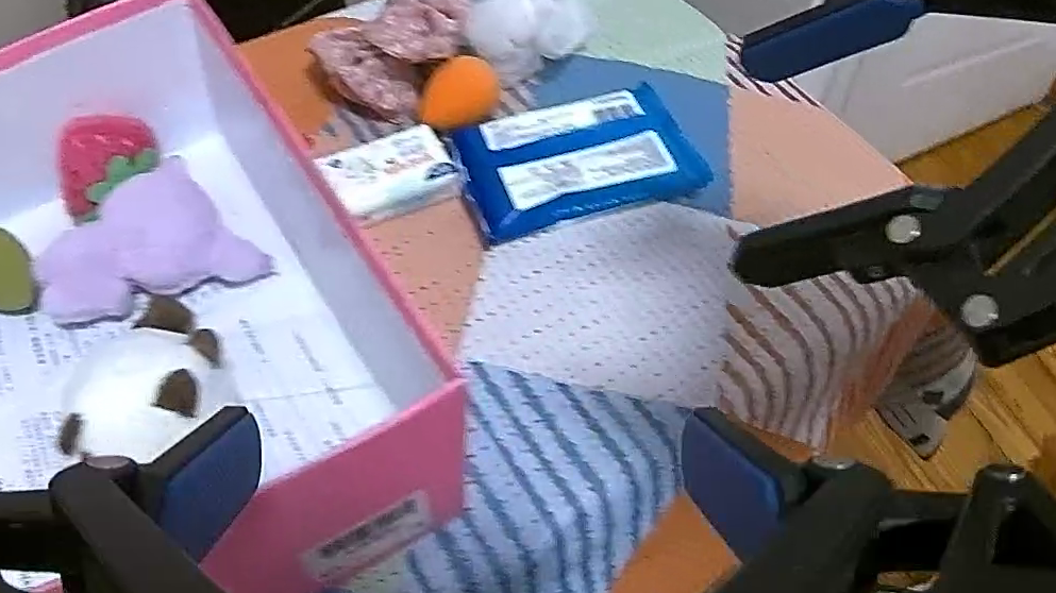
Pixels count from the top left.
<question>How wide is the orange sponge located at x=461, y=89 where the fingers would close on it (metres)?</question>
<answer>~0.049 metres</answer>
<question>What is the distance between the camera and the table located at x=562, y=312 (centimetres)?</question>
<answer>~37.9 centimetres</answer>
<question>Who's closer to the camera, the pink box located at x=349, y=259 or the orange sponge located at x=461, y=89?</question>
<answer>The pink box</answer>
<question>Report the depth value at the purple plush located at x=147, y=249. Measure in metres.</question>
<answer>~0.363 metres</answer>
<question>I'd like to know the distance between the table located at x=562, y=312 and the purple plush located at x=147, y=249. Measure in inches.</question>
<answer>~8.0 inches</answer>
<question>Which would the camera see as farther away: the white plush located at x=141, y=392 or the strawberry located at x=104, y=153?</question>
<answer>The strawberry</answer>
